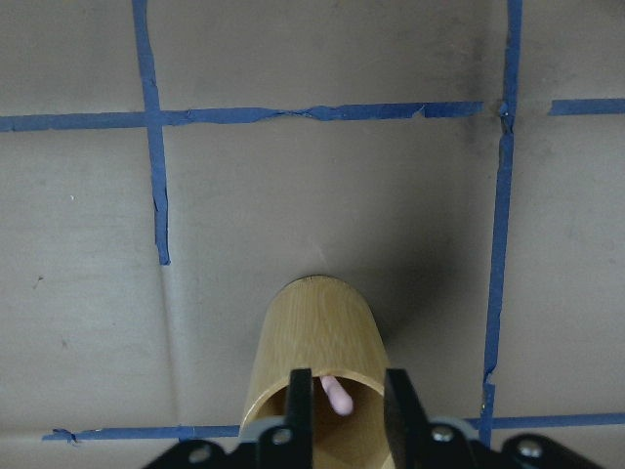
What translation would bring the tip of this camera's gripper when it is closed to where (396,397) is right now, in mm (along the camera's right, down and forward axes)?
(13, -9, -22)

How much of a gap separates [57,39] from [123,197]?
10.8cm

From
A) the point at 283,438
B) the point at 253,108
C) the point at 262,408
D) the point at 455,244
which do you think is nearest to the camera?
the point at 283,438

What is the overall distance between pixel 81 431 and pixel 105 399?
37mm

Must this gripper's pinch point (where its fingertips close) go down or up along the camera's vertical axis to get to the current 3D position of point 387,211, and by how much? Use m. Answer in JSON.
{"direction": "up", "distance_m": 0.074}

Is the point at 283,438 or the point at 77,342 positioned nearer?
the point at 283,438

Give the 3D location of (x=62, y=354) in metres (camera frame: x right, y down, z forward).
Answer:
(-0.193, 0.092, 0.338)

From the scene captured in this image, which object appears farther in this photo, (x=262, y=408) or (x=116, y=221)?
(x=116, y=221)

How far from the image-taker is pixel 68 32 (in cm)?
28.7

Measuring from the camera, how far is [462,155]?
0.306 meters

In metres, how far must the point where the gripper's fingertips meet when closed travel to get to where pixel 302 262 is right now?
0.169

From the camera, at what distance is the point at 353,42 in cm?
28.9

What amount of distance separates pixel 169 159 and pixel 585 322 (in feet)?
1.057

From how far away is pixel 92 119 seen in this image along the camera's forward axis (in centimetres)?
29.9

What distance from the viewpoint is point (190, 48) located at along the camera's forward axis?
11.39 inches

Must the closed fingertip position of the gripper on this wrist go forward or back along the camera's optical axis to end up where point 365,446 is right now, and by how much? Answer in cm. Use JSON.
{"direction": "forward", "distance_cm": 8.8}

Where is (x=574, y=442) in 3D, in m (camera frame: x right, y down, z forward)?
(0.204, 0.168, 0.358)

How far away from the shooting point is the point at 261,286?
327 millimetres

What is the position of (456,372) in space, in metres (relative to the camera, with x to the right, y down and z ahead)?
(0.105, 0.107, 0.343)

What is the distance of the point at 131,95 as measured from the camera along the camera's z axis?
0.296 metres

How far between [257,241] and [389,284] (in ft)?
0.327

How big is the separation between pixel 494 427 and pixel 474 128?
23.2 cm

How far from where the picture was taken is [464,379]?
0.344m

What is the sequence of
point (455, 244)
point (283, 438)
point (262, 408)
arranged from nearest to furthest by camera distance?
point (283, 438)
point (262, 408)
point (455, 244)

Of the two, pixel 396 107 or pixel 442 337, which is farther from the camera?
pixel 442 337

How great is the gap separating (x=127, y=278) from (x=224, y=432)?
142 millimetres

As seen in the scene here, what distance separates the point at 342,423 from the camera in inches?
10.89
